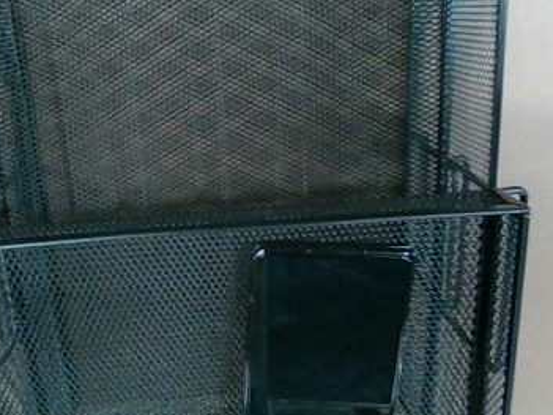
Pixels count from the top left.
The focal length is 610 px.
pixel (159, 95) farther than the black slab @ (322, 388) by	83 mm.
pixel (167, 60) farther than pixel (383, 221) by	112 mm.
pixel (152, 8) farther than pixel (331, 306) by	80 mm.
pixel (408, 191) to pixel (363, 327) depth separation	127 mm.
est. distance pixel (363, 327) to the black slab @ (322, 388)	36 mm.
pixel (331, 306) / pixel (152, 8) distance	203 mm.
